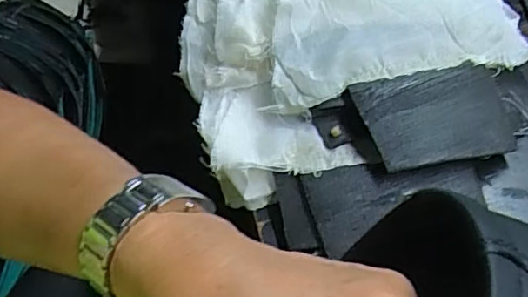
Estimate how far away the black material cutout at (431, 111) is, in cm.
34.9
